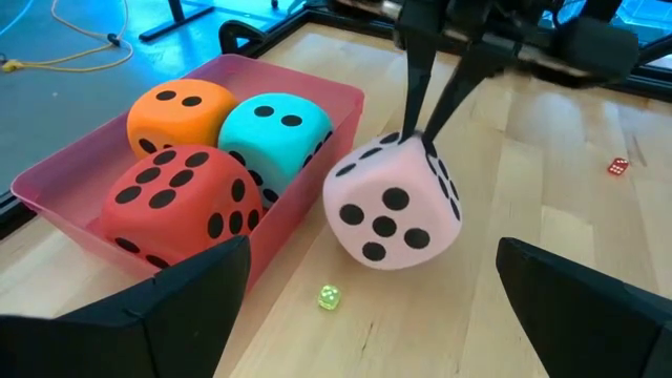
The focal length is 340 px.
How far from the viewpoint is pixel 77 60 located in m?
1.918

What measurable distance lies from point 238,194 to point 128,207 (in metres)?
0.066

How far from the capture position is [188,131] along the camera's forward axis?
27.3cm

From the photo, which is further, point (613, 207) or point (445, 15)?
point (613, 207)

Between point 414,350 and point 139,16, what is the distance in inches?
112.85

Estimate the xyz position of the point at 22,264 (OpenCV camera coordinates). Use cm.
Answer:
(-26.0, 5.9, 27.7)

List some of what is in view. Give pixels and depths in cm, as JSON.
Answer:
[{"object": "translucent pink plastic tray", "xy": [63, 189], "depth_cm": 29.1}]

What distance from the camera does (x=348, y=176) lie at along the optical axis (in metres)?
0.239

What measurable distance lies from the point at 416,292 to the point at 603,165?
282 mm

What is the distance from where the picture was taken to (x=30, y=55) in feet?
6.342

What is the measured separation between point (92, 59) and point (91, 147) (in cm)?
215.4

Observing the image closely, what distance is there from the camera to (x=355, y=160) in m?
0.256

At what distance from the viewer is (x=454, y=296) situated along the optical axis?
270 millimetres

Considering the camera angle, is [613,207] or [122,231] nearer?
[122,231]

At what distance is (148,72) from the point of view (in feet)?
6.184

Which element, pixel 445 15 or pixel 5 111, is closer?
pixel 445 15

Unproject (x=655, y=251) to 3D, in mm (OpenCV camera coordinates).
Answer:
(286, 53, 303)

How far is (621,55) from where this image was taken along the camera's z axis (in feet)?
0.571
